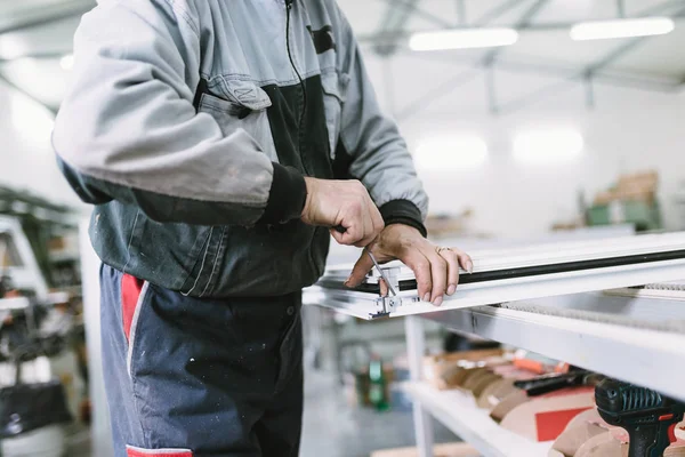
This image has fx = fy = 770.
Q: So which is larger, the chest pocket at 333,104 or else the black sleeve cuff at 284,197?
A: The chest pocket.
Q: Which lies at a shorter distance from the camera: the chest pocket at 333,104 or the black sleeve cuff at 284,197?
A: The black sleeve cuff.
